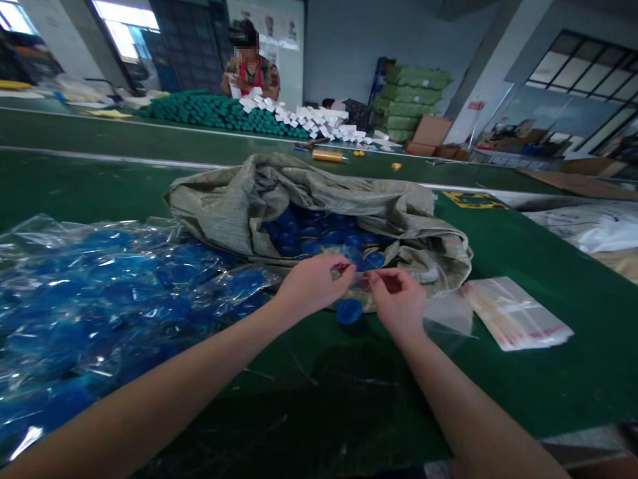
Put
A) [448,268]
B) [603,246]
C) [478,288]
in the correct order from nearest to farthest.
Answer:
[478,288] → [448,268] → [603,246]

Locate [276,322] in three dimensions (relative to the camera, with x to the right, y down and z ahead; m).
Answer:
(-0.044, 0.119, 0.234)

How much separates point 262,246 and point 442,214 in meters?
0.657

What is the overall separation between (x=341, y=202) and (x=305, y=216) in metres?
0.111

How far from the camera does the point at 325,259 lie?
0.907ft

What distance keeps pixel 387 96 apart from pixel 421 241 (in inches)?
153.98

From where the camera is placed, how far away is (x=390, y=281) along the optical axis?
30.7cm

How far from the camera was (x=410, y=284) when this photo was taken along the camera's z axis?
0.271 m

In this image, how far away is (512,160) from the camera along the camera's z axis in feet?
5.829

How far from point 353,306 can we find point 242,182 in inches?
14.67

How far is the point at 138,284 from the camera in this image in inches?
13.34

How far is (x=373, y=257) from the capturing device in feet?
1.523

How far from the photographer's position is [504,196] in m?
1.039

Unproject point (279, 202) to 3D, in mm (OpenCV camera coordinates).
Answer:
(-92, -119, 531)

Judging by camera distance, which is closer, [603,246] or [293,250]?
[293,250]

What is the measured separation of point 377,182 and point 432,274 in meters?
0.519

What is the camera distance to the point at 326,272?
0.264 meters

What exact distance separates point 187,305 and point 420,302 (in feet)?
1.115

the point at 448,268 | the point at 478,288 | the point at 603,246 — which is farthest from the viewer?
the point at 603,246

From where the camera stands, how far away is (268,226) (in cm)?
50.9

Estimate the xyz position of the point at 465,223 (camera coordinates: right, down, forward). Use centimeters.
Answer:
(51.7, -7.3, 68.3)

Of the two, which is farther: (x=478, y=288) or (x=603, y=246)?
(x=603, y=246)
